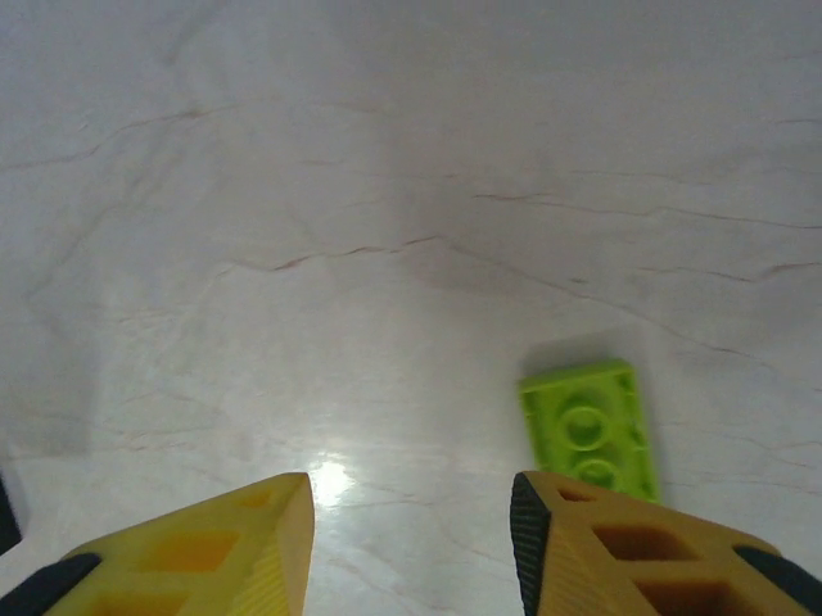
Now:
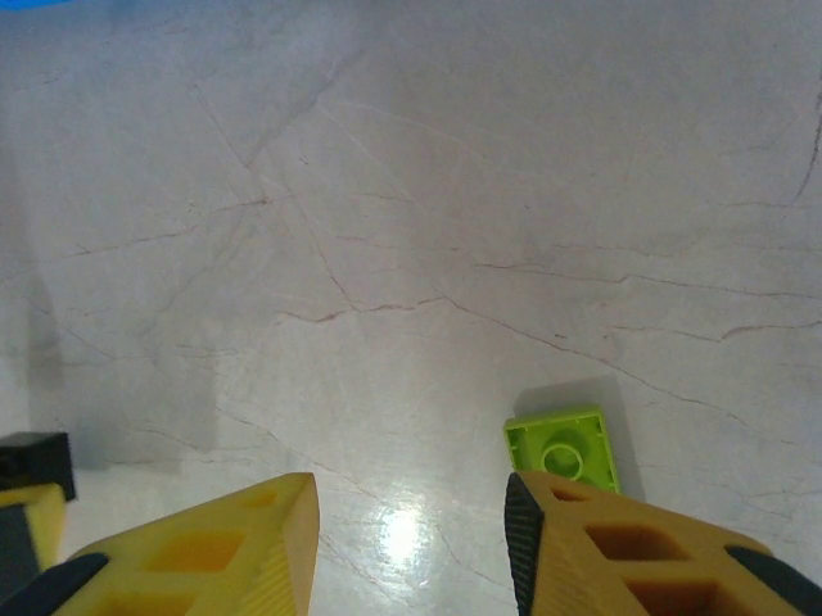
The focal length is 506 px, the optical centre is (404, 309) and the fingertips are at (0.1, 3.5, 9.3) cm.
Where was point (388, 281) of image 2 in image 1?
[366, 217]
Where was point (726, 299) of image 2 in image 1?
[766, 234]
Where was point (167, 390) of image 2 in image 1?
[75, 364]
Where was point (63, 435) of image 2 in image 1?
out of view
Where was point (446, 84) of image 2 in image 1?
out of view
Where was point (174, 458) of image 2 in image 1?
[90, 448]
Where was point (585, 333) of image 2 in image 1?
[606, 276]
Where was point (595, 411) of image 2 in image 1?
[623, 367]
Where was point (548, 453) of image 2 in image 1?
[567, 416]
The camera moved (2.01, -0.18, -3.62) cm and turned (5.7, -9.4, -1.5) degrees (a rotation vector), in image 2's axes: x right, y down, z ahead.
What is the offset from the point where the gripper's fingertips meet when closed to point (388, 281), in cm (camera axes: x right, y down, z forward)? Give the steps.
Same point in image 1: (366, 217)
Lens distortion: small
Corrected for the turn = (366, 217) rotated by (-5.7, 9.4, 1.5) degrees = (451, 268)
Parallax in x = 451 - 388 = 63 px
Pixels from centre = 451 - 404 = 47 px
Depth = (focal length * move right - pixels from centre * move ahead) / parallax = (506 * 2.01 - 47 * (-3.62)) / 63 = (1017.06 - (-170.14)) / 63 = 1187.2 / 63 = 18.8 cm
Right of the camera = (x - centre x) * depth / focal length = (388 - 404) * 18.8 / 506 = -0.6 cm
Down from the camera = (y - centre y) * depth / focal length = (281 - 309) * 18.8 / 506 = -1.0 cm
From the fingertips = (right, down, depth) - fingertips = (-0.6, -1.0, 18.8) - (0.1, 3.5, 9.3) = (-0.7, -4.5, 9.5) cm
Between the fingers? no
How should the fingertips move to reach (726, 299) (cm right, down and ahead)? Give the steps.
Same point in image 1: (766, 234)
Lens distortion: small
Corrected for the turn = (766, 234) rotated by (-5.7, 9.4, 1.5) degrees = (907, 290)
Parallax in x = 907 - 726 = 181 px
Pixels from centre = 907 - 404 = 503 px
Depth = (focal length * move right - pixels from centre * move ahead) / parallax = (506 * 2.01 - 503 * (-3.62)) / 181 = (1017.06 - (-1820.86)) / 181 = 2837.92 / 181 = 15.7 cm
Right of the camera = (x - centre x) * depth / focal length = (726 - 404) * 15.7 / 506 = 10.0 cm
Down from the camera = (y - centre y) * depth / focal length = (299 - 309) * 15.7 / 506 = -0.3 cm
From the fingertips = (right, down, depth) - fingertips = (10.0, -0.3, 15.7) - (0.1, 3.5, 9.3) = (9.9, -3.8, 6.4) cm
Between the fingers? no
